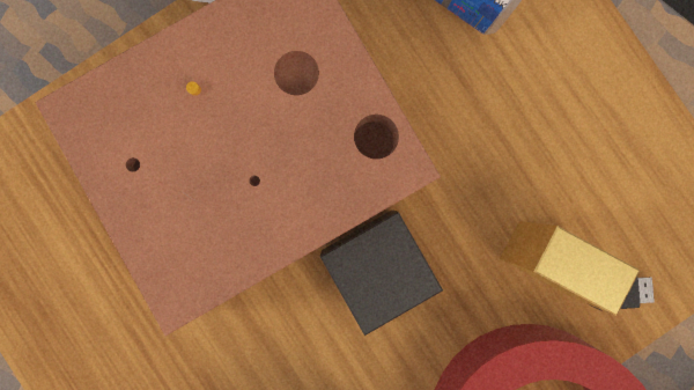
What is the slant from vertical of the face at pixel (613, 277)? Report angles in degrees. 90
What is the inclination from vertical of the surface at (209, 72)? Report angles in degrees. 90
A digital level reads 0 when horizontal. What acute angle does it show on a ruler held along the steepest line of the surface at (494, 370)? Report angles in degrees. 0
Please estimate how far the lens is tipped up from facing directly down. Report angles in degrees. 1
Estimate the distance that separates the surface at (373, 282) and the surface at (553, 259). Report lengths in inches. 4
